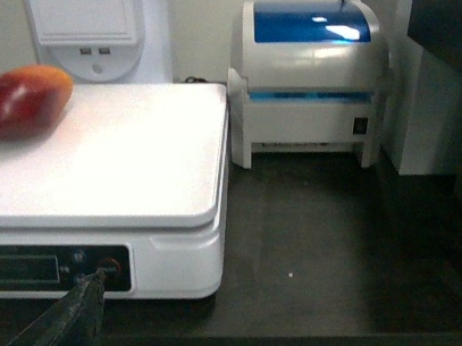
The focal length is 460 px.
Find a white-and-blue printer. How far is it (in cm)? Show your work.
Pixel: (309, 84)
Opposite edges: (227, 85), (392, 85)
Span in the image = 392 − 227 = 165 px
True span ≈ 18.1 cm
Distance = focal length × true span / span in the image = 460 × 18.1 / 165 = 50.5 cm
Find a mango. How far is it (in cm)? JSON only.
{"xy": [23, 102], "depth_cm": 38.3}
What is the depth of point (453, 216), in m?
0.471
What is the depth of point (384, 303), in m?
0.364
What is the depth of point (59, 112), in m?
0.430
